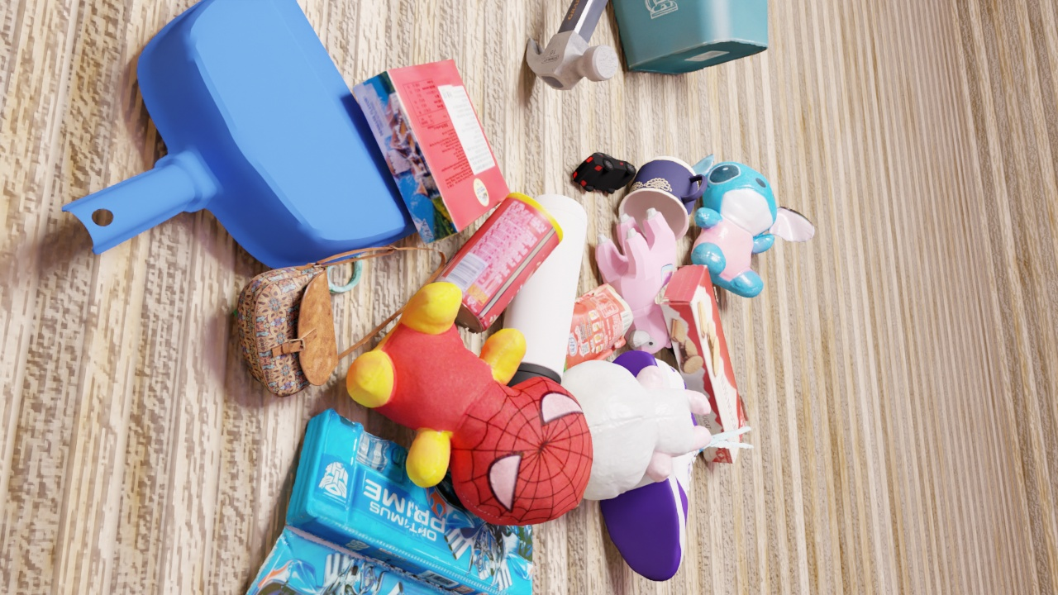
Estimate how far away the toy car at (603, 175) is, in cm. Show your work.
Edges: (572, 172), (635, 172)
Physical size across the view ≈ 7.5 cm
Size in the image = 635 − 572 = 63 px
Focal length ≈ 760 px
Distance from the camera = focal length × physical size / size in the image = 760 × 7.5 / 63 = 90.5 cm
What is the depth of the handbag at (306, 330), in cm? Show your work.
Edges: (238, 298), (430, 249)
Physical size across the view ≈ 15.6 cm
Size in the image = √((430 − 238)² + (298 − 249)²) = 198 px
Distance from the camera = focal length × physical size / size in the image = 760 × 15.6 / 198 = 59.9 cm
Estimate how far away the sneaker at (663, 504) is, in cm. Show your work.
Edges: (659, 359), (638, 574)
Physical size across the view ≈ 24.4 cm
Size in the image = √((659 − 638)² + (574 − 359)²) = 216 px
Distance from the camera = focal length × physical size / size in the image = 760 × 24.4 / 216 = 85.9 cm
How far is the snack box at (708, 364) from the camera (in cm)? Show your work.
Edges: (678, 267), (730, 463)
Physical size across the view ≈ 24.8 cm
Size in the image = √((730 − 678)² + (463 − 267)²) = 203 px
Distance from the camera = focal length × physical size / size in the image = 760 × 24.8 / 203 = 92.8 cm
